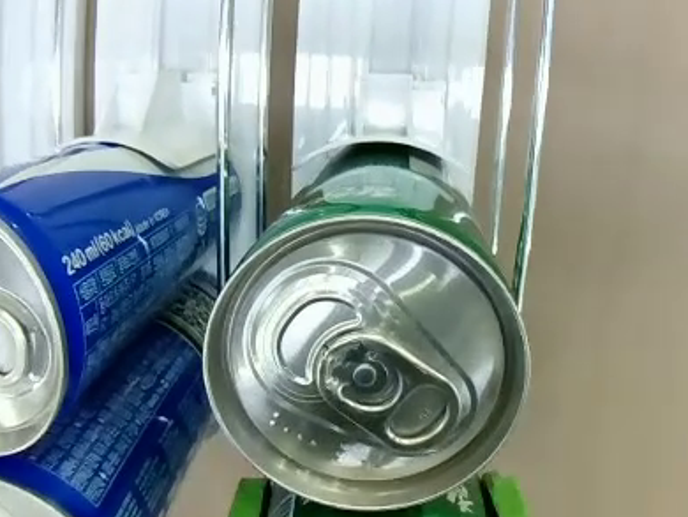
At what distance from the camera does point (323, 217) appear in inches? Leave out the unit. Answer: 4
Is point (687, 34) further back in the scene than point (563, 359)? Answer: Nope.
I'd like the distance from the camera to point (443, 66). I need it in inches. Leave out the unit. Answer: 8
